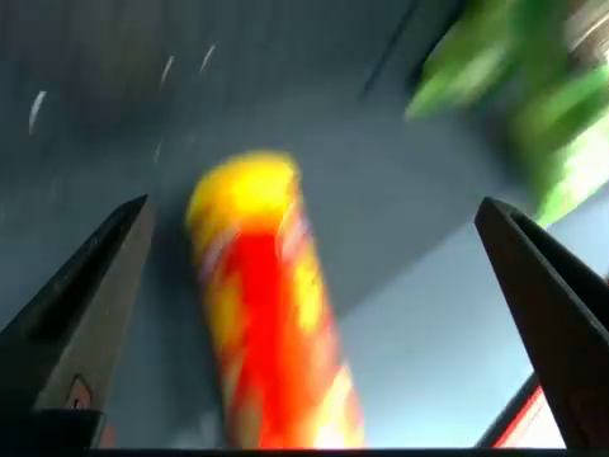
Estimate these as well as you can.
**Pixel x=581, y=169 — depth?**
approx. 395 mm

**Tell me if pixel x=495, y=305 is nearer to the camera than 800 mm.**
yes

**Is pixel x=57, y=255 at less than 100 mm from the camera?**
no

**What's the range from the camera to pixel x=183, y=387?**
approx. 232 mm

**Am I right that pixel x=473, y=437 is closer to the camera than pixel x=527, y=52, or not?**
yes

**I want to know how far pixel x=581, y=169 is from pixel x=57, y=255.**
approx. 429 mm

